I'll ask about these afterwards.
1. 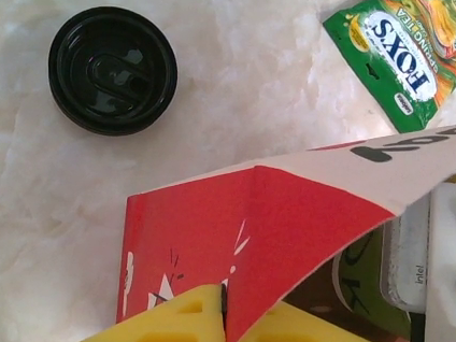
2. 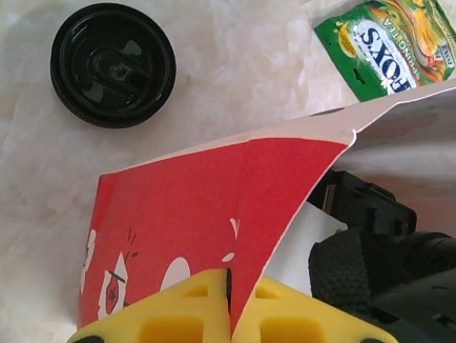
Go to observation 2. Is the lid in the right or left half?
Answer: Left
